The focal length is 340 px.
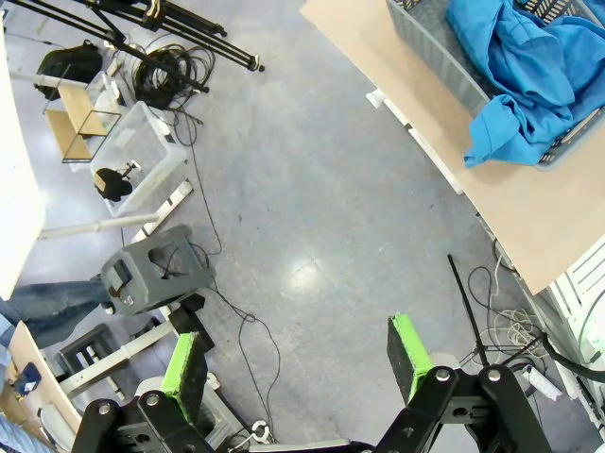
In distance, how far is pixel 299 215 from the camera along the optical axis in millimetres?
1463

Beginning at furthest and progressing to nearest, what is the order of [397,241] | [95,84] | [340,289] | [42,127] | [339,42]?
[42,127] → [95,84] → [340,289] → [397,241] → [339,42]

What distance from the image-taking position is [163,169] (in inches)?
61.04

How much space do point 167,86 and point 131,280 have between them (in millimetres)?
991

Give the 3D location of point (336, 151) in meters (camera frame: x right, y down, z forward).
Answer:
(0.136, -0.316, 1.376)

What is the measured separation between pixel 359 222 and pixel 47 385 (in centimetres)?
142.2

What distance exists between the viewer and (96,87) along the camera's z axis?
162.7cm

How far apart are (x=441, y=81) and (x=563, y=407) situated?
1670mm

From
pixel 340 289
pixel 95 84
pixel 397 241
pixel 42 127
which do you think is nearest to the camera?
pixel 397 241

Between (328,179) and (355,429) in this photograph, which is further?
(355,429)

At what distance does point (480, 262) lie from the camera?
4.107ft

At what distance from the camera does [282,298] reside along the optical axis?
1.542 m

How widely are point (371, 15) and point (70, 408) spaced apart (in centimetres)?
143.5

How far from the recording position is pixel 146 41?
1626 mm

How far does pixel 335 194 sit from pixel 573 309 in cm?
101.3

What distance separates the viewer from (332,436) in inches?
61.81

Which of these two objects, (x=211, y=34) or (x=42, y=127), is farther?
(x=42, y=127)

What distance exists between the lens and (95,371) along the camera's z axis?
1159mm

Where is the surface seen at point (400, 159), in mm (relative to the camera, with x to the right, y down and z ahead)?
(386, -275, 1300)

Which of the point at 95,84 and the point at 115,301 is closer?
the point at 115,301

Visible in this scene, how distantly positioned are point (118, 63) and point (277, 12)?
1026mm

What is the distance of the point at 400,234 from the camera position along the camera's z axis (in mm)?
1340

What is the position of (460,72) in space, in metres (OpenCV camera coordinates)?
(0.177, -0.176, 0.328)
